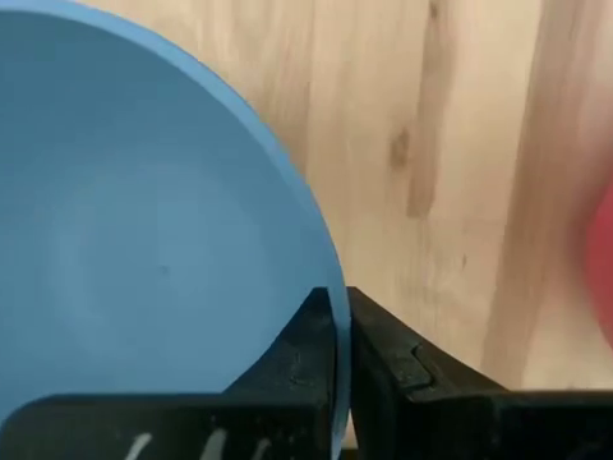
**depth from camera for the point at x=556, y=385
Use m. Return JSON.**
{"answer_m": 0.223}

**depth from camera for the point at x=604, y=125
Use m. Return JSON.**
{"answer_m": 0.189}

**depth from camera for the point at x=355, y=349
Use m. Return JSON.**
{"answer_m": 0.081}

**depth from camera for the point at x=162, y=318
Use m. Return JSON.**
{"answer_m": 0.141}

